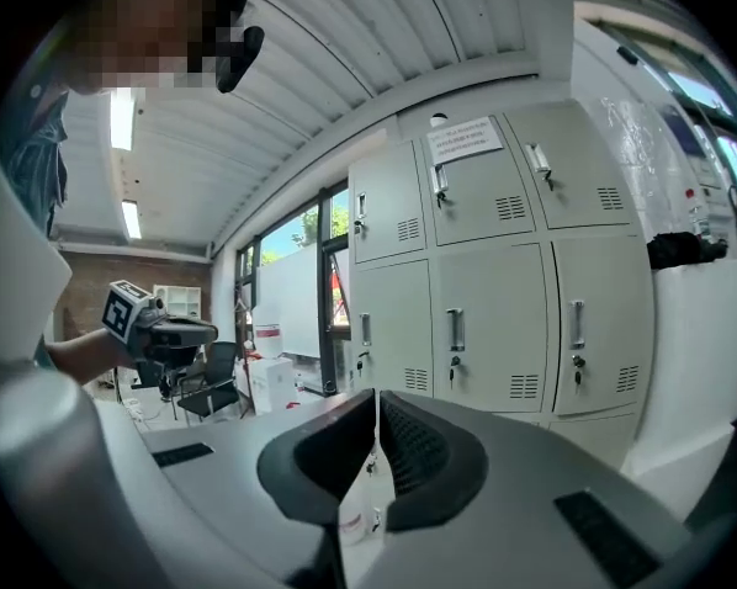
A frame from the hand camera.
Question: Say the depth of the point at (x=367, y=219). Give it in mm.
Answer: 663 mm

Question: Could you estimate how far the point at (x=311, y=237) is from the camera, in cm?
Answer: 215.7 cm

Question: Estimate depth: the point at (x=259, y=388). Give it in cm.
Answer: 141.9 cm

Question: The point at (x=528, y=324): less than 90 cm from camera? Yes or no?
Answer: yes

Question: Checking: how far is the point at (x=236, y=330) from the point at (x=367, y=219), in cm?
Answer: 404.2 cm

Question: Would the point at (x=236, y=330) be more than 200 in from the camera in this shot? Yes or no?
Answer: no

